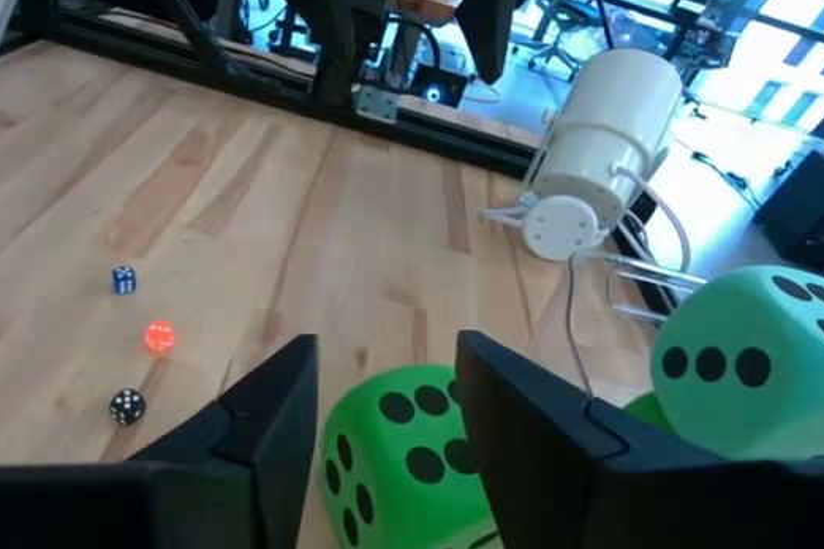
Which way across the photo must the tiny purple die located at column 124, row 276 be dragged so that it reaches the green die located at column 753, row 361? Answer right or left. -> right
In a straight line, is the orange-red die located at column 158, row 334 within 0.2 m of where the gripper's fingertips are? Reply YES or NO. -> NO.
To be at the tiny purple die located at column 124, row 276, must the green die located at column 753, row 361 go farther from the camera or closer to it? -> farther
With respect to the picture, does the tiny purple die located at column 124, row 276 head down or up to reach the green die located at column 753, row 361? -> down
